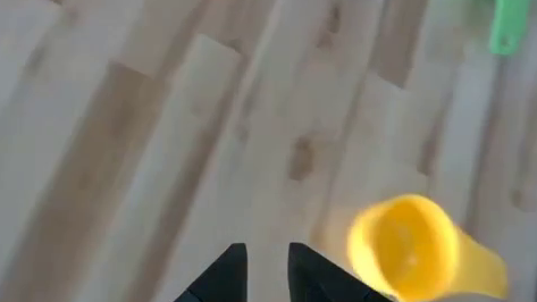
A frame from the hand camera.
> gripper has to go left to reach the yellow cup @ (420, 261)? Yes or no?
No
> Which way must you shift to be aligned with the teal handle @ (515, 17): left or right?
right
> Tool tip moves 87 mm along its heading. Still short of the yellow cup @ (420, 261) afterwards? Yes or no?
Yes
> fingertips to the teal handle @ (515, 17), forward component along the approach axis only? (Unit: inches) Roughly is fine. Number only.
11
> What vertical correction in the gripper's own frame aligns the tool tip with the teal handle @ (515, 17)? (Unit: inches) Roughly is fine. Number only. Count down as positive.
-4
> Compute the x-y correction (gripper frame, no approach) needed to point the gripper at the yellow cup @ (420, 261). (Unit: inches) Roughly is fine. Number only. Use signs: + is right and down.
(5, 3)
